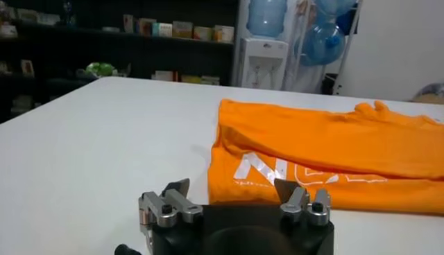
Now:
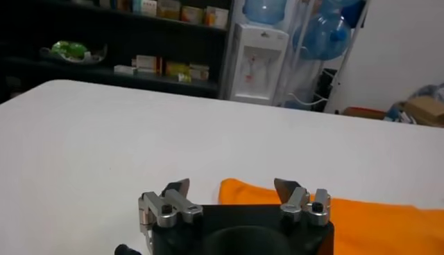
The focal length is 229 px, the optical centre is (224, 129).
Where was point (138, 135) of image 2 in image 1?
[167, 102]
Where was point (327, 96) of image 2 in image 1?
hidden
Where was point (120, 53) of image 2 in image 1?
[141, 70]
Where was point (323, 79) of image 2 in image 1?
[325, 83]
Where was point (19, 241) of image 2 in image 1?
[114, 136]
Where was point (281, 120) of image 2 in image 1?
[269, 97]
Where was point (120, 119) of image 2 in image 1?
[154, 95]
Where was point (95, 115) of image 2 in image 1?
[138, 94]
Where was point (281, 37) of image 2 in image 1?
[281, 47]
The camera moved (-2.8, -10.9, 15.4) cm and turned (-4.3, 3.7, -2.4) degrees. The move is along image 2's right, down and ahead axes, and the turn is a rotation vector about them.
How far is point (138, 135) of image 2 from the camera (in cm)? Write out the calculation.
Match in image 1: (167, 102)
Lens distortion: small
With the camera's turn undone = (167, 102) rotated by (4.3, -3.7, 2.4) degrees = (152, 81)
Shift in y = 81 − 135 = -54 px
Pixels from centre = 81 − 129 = -48 px
Depth = (focal length × move down − pixels from centre × move ahead) ÷ shift = (229 × (-10.9) − (-48) × 15.4) ÷ (-54) = (-2496.1 − (-739.2)) ÷ (-54) = -1756.9 ÷ (-54) = 32.5 cm
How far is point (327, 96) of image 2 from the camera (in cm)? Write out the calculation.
Match in image 1: hidden, so can't triangulate
Estimated depth ≈ 169.4 cm
